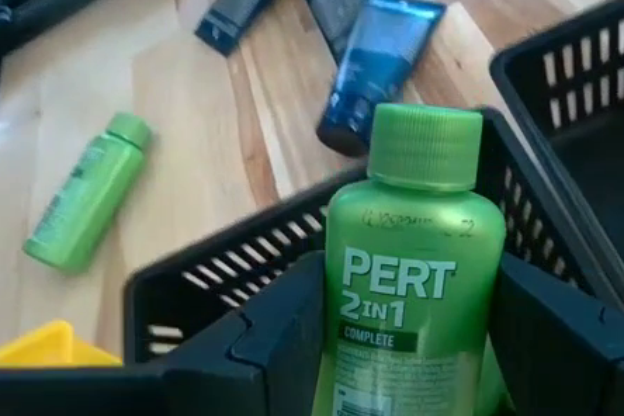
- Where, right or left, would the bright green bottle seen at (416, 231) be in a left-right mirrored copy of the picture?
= left
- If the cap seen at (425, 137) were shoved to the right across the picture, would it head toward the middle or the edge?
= the edge
